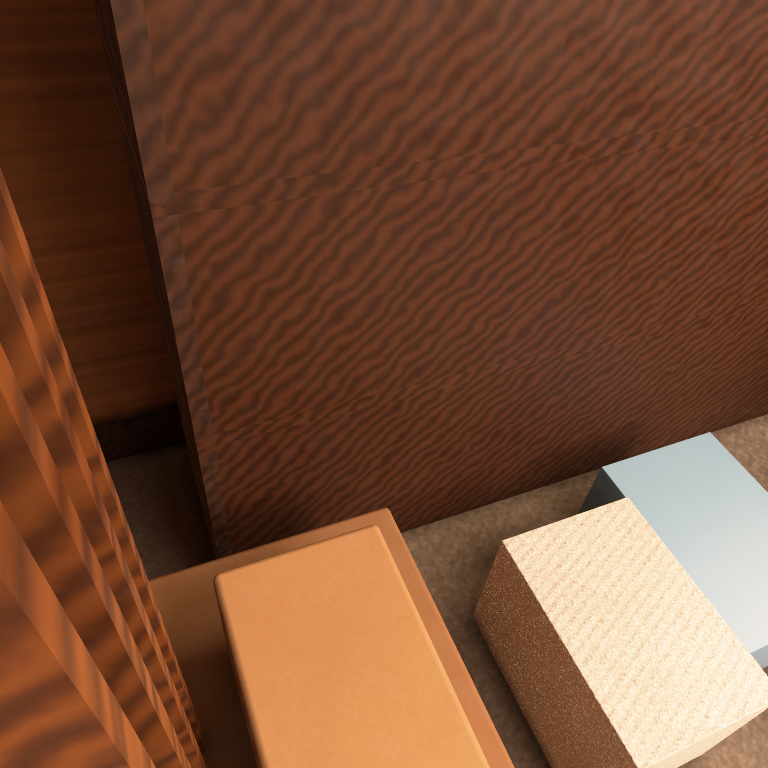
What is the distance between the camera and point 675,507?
1.41m

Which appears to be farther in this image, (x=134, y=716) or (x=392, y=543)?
(x=392, y=543)

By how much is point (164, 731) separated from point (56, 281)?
1165 millimetres

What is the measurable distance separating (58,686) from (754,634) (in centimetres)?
134.2

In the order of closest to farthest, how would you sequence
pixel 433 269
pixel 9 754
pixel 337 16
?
pixel 9 754, pixel 337 16, pixel 433 269

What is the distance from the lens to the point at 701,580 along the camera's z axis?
4.249 feet

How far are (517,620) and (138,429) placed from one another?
1.02m

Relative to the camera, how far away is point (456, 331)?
1.17 m

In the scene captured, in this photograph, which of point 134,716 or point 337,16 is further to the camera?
point 337,16

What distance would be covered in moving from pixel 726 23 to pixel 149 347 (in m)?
1.30

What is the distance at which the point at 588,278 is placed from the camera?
121.2 centimetres

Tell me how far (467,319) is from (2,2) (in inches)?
35.01

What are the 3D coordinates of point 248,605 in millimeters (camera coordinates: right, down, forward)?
(-167, 273, 811)

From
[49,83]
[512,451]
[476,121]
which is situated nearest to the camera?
[476,121]

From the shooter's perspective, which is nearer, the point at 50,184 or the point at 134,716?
the point at 134,716

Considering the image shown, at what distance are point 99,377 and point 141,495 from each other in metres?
0.31

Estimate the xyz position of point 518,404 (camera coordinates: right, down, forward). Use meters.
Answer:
(0.290, 0.044, 1.418)

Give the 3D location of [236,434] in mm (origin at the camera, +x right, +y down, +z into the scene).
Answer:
(-253, 87, 1131)

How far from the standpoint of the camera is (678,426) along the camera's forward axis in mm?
1819

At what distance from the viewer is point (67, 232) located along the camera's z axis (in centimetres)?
131.0

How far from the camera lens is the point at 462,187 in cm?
95.3

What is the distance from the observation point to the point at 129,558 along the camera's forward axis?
0.53 metres

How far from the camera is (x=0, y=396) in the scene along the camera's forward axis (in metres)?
0.21
